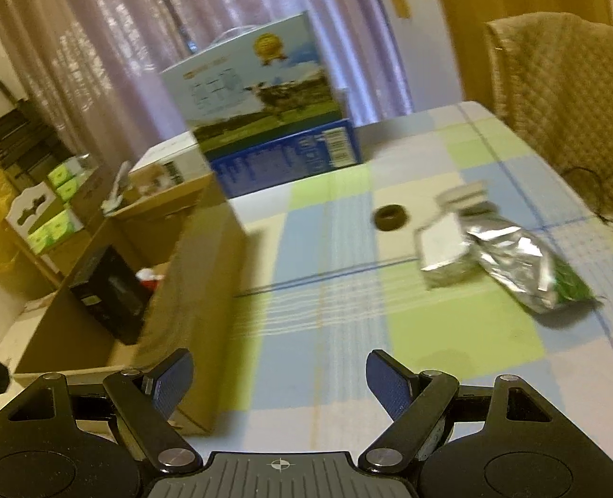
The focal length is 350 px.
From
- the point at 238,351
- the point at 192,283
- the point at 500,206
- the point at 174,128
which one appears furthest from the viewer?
the point at 174,128

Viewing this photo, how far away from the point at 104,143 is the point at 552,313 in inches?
81.48

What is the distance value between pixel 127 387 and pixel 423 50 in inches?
44.29

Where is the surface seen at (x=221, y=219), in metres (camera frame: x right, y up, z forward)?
(-0.119, 0.042, 0.484)

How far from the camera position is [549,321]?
0.284 meters

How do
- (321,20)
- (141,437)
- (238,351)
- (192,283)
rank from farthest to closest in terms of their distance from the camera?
(321,20), (238,351), (192,283), (141,437)

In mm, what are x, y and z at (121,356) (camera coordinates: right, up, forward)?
(-266, -155, 446)

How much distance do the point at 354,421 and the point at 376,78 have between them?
1.486m

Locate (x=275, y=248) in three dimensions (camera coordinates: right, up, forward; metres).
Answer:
(-0.047, 0.001, 0.530)

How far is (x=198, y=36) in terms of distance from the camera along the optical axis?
1340 millimetres

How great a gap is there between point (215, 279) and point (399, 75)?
1.383m

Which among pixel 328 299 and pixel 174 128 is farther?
pixel 174 128

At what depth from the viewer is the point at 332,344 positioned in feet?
1.192

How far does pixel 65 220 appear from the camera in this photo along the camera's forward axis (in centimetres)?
106.9

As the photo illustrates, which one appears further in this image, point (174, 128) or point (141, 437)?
point (174, 128)

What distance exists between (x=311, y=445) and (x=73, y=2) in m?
2.034

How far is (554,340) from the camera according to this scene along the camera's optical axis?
0.879 ft

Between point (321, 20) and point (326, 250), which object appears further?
point (321, 20)

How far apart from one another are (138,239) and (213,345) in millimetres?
300

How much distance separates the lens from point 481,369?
0.280 metres

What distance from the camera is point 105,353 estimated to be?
44.6cm

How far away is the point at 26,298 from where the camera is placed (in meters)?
1.389

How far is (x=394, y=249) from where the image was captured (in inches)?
17.45
